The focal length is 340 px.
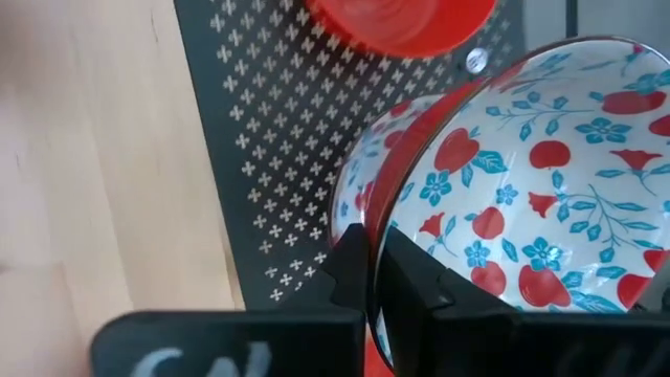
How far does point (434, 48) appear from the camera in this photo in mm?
197

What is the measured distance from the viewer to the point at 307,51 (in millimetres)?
201

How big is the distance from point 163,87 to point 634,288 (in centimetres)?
35.7

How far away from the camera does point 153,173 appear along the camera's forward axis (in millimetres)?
321

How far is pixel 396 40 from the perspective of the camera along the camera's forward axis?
206 mm

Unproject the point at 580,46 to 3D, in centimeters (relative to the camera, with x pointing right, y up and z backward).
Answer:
(7.2, 4.1, -9.8)

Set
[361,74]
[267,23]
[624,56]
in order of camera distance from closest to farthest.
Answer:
[624,56] → [267,23] → [361,74]

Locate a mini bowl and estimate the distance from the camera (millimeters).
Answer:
[523,189], 149 millimeters

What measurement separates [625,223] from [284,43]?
18.7cm

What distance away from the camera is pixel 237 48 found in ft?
0.618

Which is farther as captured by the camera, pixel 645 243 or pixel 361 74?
pixel 361 74

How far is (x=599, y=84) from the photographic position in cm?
11.7

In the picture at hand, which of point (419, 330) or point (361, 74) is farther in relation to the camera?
point (361, 74)

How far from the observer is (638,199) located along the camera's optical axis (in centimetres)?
13.5

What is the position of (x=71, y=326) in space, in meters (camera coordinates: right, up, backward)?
(-0.250, -0.132, -0.321)

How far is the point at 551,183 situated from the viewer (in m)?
0.146

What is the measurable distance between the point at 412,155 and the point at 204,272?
320 mm

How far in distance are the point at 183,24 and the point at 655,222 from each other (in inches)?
9.22
